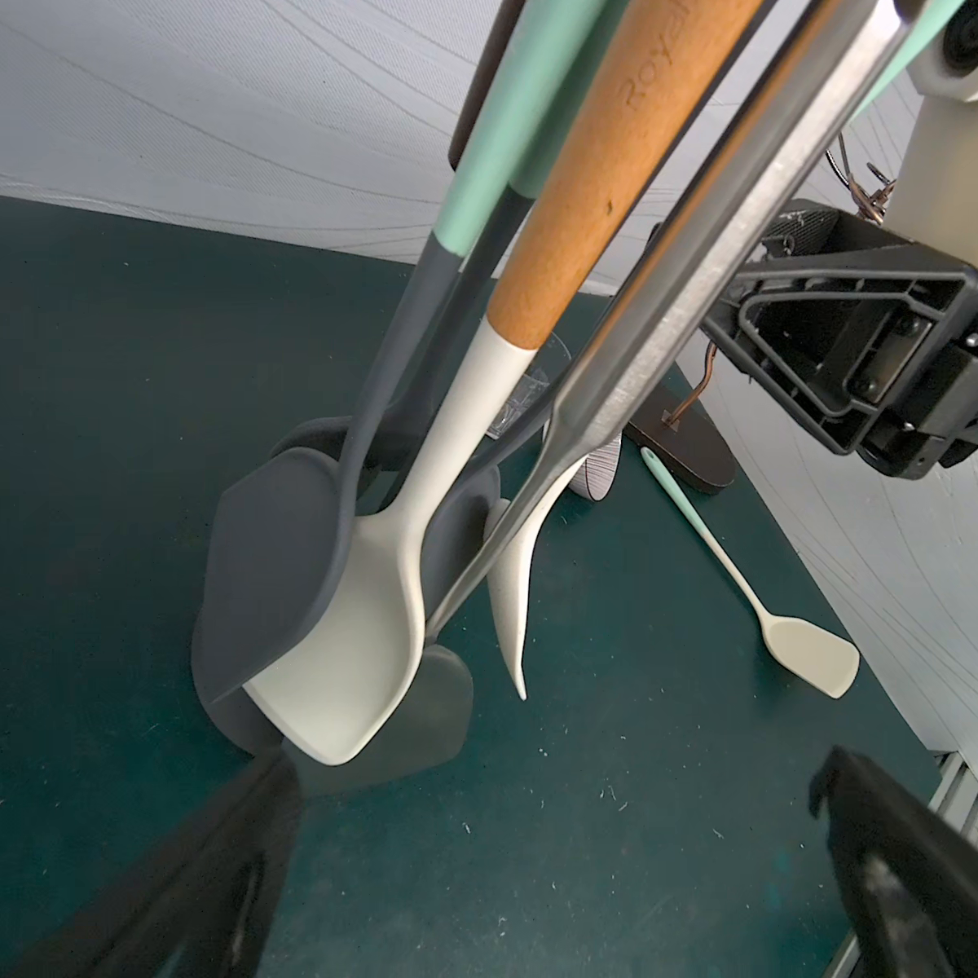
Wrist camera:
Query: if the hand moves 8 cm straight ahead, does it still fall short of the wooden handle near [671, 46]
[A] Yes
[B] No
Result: B
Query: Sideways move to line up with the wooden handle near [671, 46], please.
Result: 0.020 m to the right
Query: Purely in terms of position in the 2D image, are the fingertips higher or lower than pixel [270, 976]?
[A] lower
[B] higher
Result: B
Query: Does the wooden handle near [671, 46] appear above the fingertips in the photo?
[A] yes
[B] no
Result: A
